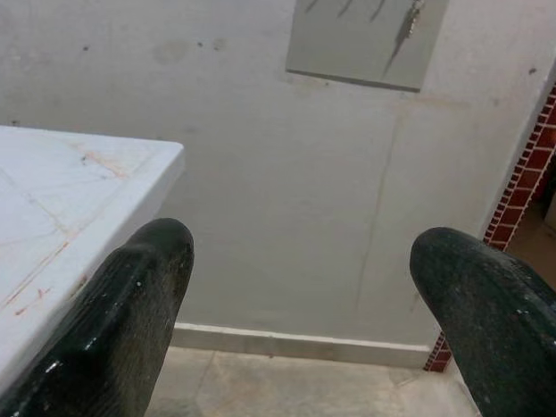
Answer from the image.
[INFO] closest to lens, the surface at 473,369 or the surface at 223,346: the surface at 473,369
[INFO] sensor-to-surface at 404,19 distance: 72cm
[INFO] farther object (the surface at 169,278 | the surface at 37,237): the surface at 37,237
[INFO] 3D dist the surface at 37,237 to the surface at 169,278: 31cm
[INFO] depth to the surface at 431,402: 104cm
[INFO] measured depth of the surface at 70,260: 30cm
